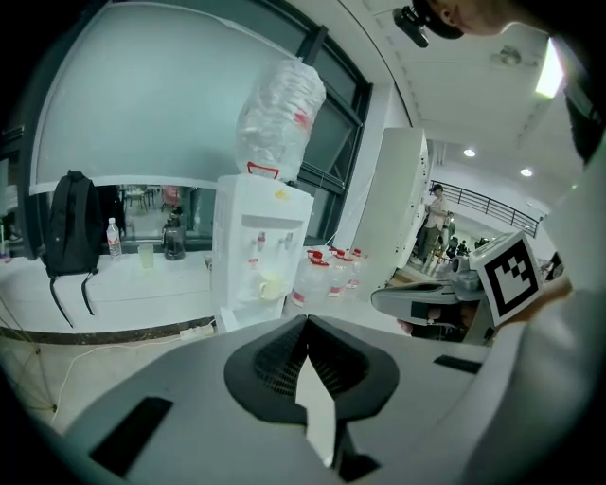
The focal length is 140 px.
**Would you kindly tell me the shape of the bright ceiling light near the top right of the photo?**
It is a long, roughly rectangular shape.

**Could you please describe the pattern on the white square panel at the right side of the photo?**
It has a blocky black-and-white pattern, like a square visual marker.

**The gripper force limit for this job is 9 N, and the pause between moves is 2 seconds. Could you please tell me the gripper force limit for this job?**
It is 9 N.

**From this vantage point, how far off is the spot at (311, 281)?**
87.2 centimetres

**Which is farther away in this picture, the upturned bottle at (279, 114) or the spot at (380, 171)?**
The spot at (380, 171)

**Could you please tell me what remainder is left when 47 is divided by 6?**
The remainder is 5, because 6 times 7 is 42.

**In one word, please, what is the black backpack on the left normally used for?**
Carrying

